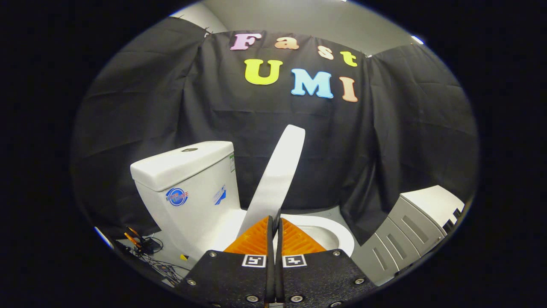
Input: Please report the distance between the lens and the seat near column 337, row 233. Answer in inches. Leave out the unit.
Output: 14.1
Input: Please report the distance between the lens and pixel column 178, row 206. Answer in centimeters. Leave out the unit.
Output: 21.1
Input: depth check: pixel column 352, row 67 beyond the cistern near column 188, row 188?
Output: yep
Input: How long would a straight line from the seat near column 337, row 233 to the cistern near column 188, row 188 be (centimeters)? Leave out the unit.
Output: 44.0
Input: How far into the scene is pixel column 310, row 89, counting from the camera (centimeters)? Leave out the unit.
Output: 93.1
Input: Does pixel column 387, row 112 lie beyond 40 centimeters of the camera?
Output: yep
